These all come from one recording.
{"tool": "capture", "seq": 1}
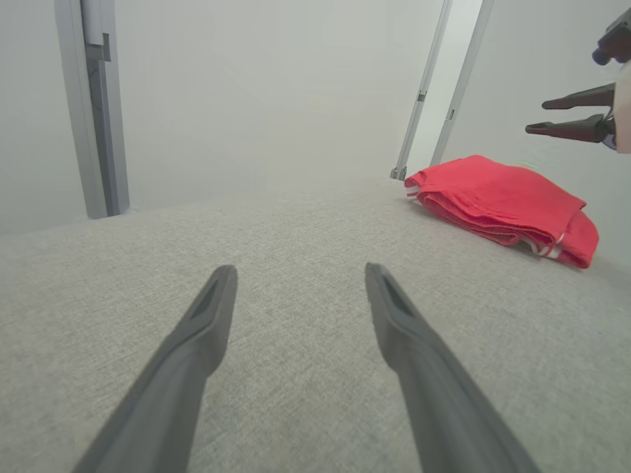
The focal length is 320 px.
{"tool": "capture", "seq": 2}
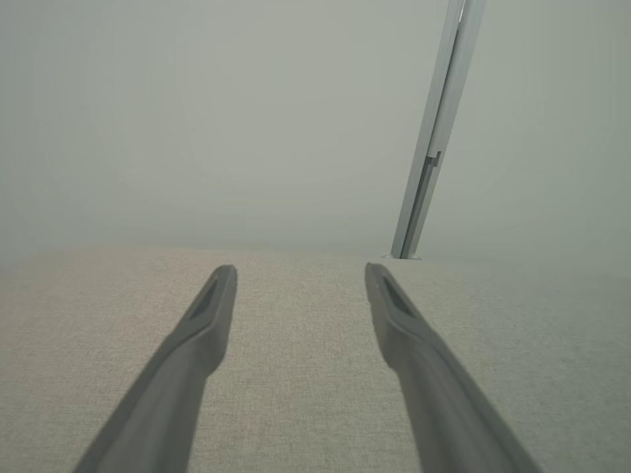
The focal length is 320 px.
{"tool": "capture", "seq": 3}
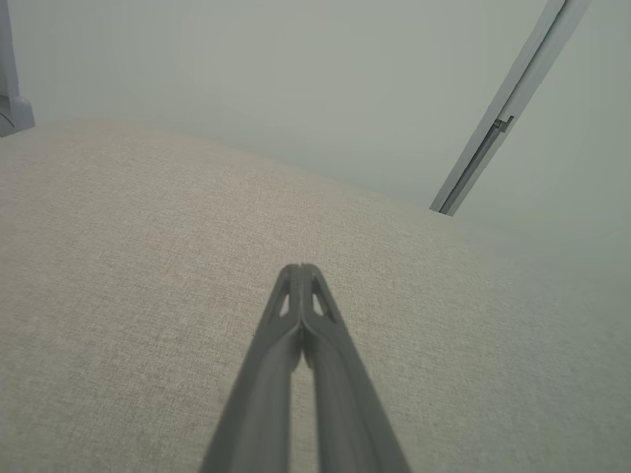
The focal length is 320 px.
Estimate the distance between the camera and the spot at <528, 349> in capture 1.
0.222 m
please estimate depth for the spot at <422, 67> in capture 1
1.006 m
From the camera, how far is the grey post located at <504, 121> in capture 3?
0.701 m
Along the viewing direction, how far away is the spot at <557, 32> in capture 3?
0.605 m
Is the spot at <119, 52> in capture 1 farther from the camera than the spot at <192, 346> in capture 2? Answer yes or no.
yes
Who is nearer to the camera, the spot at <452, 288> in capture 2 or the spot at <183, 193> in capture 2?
the spot at <452, 288> in capture 2
